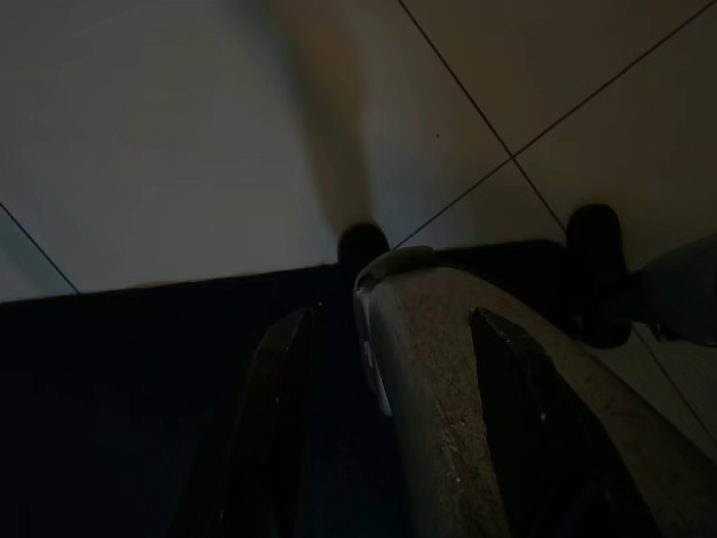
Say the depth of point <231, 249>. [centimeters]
58.4 cm
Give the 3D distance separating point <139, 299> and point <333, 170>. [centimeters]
29.5 cm
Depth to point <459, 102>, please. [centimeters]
55.5 cm
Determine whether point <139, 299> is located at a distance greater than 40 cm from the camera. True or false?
true
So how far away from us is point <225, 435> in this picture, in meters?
0.069 m
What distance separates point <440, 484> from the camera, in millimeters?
104 mm
